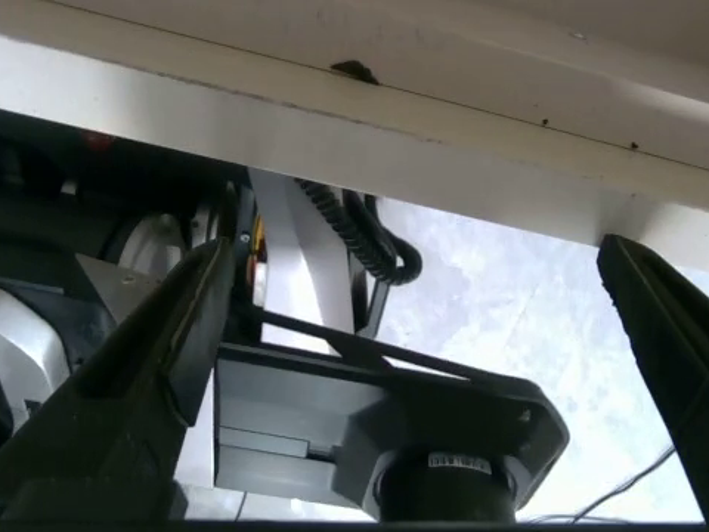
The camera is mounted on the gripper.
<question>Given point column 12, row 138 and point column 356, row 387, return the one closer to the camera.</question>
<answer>point column 356, row 387</answer>
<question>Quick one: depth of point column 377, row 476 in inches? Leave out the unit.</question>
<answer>12.6</answer>
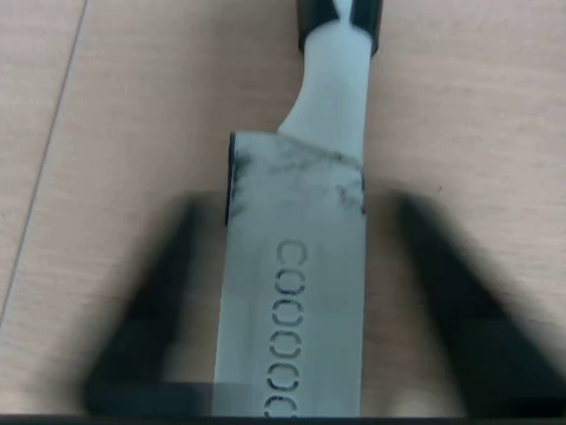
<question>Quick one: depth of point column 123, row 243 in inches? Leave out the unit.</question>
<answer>4.9</answer>
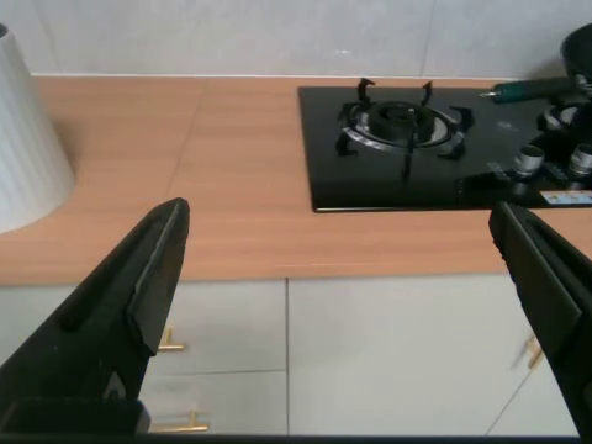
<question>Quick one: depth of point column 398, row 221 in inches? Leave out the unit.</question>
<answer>18.4</answer>
